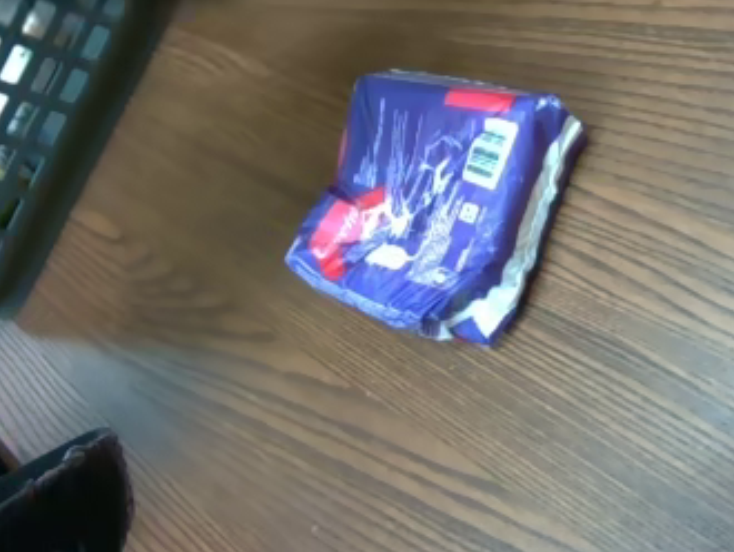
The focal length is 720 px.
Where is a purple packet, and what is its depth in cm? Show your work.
Location: (419, 241)
Opposite edges: (386, 321), (480, 85)
Size in the image = √((480 - 386)² + (321 - 85)²) = 254 px
Actual size ≈ 12.6 cm
Depth = focal length × actual size / size in the image = 720 × 12.6 / 254 = 35.7 cm
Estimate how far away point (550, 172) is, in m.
0.359
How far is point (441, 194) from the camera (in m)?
0.355
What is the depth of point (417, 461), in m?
0.394
